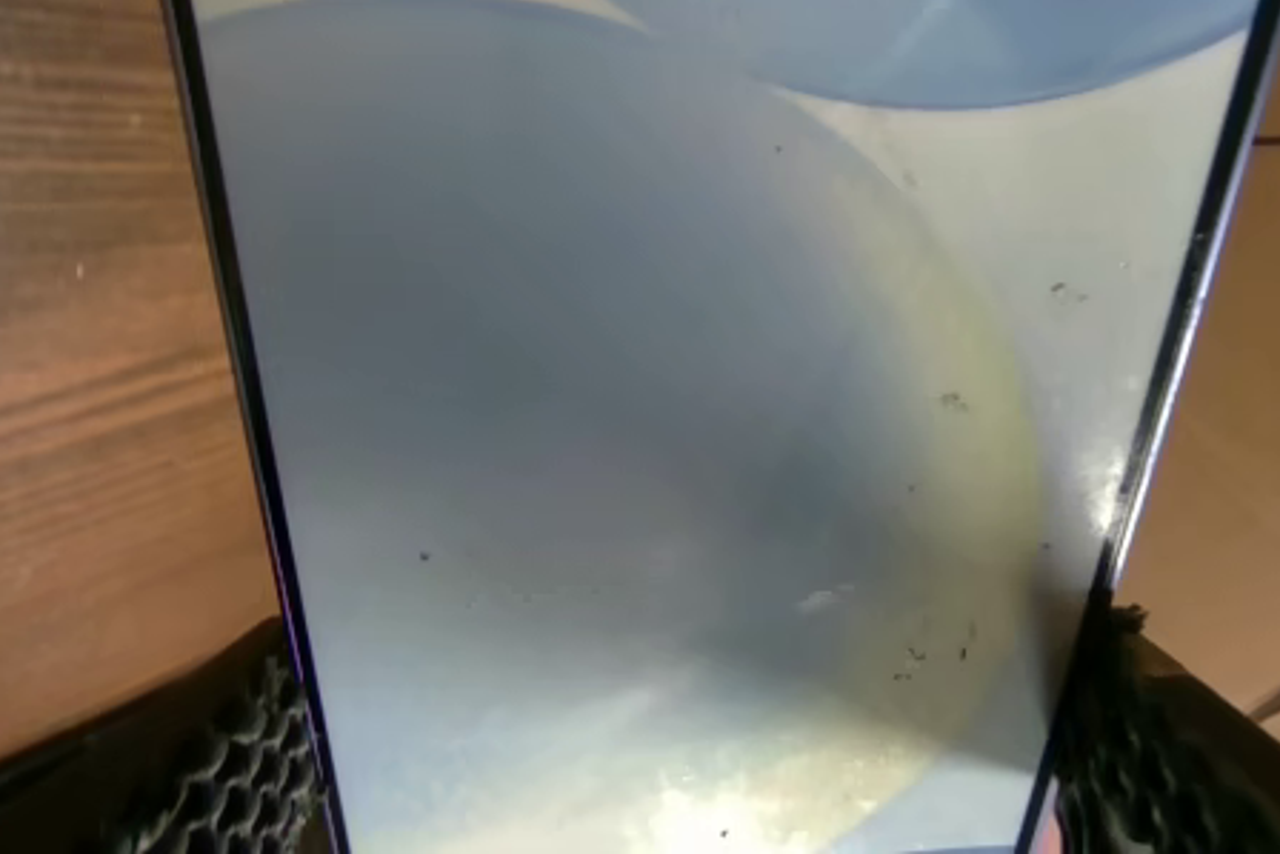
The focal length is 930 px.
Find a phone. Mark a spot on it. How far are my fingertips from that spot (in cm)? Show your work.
Where the fingertips would meet: at (642, 670), depth ≈ 9.5 cm
Phone: at (721, 124), depth ≈ 6.7 cm
Forward = object depth − fingertip depth = 6.7 − 9.5 = -2.8 cm
Right of the fingertips ≈ 0.6 cm
Down from the fingertips ≈ -4.9 cm
Distance = √(forward² + right² + down²) = √((-2.8)² + 0.6² + (-4.9)²) = 5.7 cm
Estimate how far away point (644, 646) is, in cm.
8.6
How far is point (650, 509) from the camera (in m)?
0.08
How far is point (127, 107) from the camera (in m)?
0.17
